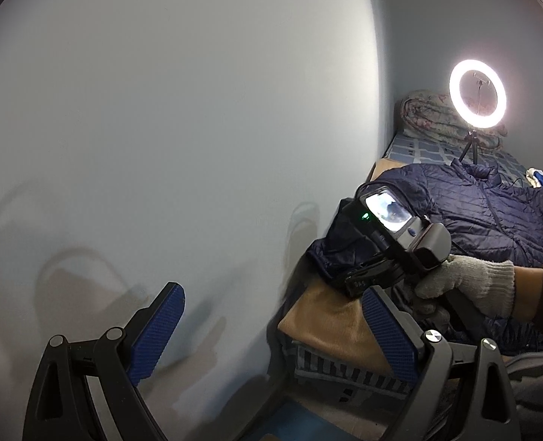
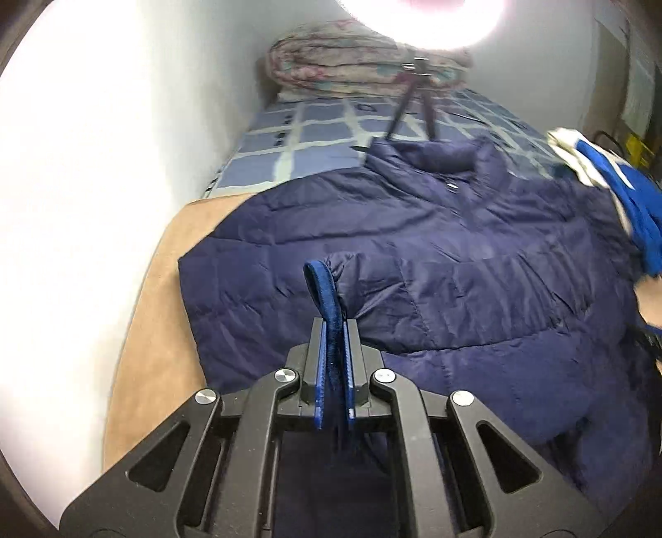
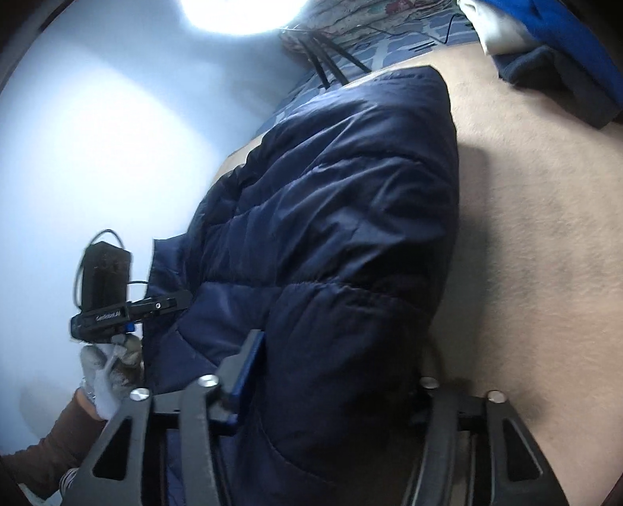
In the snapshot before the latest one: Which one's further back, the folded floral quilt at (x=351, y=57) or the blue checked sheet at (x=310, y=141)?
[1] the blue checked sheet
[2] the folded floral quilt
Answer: 2
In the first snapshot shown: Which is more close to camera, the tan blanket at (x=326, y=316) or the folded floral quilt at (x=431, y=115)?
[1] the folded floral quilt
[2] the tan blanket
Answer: 2
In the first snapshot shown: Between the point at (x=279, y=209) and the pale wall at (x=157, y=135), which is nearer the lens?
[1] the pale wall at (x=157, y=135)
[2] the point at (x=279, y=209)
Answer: 1
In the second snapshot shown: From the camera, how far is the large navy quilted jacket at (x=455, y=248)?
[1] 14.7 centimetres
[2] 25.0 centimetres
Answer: 2
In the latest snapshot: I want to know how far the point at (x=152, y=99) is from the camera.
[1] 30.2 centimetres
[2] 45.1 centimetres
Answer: 2
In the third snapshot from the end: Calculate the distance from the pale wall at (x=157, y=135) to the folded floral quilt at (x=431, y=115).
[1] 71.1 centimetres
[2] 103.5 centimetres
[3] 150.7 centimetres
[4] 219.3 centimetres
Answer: 3
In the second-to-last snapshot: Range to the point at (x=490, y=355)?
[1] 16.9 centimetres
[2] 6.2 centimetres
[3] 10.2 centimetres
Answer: 1
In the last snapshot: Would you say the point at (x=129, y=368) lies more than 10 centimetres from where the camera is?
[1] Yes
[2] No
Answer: 1
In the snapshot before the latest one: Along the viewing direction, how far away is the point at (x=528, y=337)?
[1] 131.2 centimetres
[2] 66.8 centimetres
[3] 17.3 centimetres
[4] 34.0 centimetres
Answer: 3
